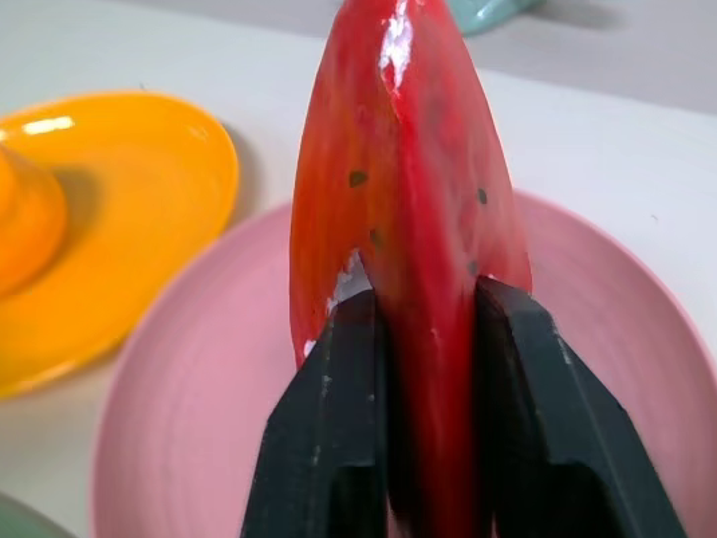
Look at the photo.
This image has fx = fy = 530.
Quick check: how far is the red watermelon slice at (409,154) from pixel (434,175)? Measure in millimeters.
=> 5 mm
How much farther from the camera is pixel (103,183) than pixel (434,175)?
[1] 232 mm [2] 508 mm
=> [1]
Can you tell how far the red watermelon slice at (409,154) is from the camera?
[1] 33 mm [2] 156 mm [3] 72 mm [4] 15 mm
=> [3]
